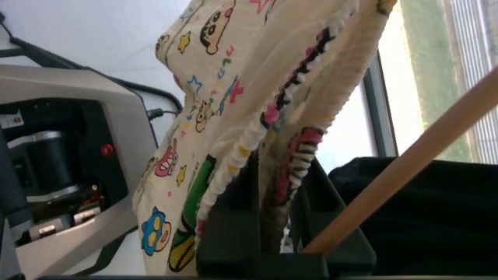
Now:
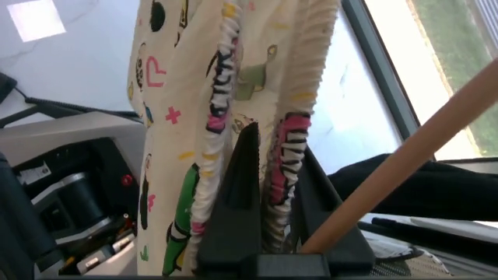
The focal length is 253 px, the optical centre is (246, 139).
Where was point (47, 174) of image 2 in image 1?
[19, 124]
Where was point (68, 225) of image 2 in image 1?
[29, 184]
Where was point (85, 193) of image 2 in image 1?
[58, 154]
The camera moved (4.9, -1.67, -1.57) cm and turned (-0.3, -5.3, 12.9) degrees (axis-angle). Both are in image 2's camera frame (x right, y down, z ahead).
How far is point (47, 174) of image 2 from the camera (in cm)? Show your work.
Same point in image 1: (19, 124)
Lens distortion: small
Corrected for the turn = (19, 124) rotated by (0.3, 5.3, -12.9) degrees = (60, 169)
Disparity in x = 60 − 47 = 13 px
Pixels from centre = 60 − 246 = -186 px
Depth = (focal length × move right − pixels from centre × move ahead) ÷ disparity = (253 × 4.9 − (-186) × (-1.57)) ÷ 13 = (1239.7 − 292.02) ÷ 13 = 947.68 ÷ 13 = 72.9 cm
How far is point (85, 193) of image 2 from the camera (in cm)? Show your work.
Same point in image 1: (58, 154)
Lens distortion: small
Corrected for the turn = (58, 154) rotated by (0.3, 5.3, -12.9) degrees = (99, 188)
Disparity in x = 99 − 85 = 14 px
Pixels from centre = 99 − 246 = -147 px
Depth = (focal length × move right − pixels from centre × move ahead) ÷ disparity = (253 × 4.9 − (-147) × (-1.57)) ÷ 14 = (1239.7 − 230.79) ÷ 14 = 1008.91 ÷ 14 = 72.1 cm
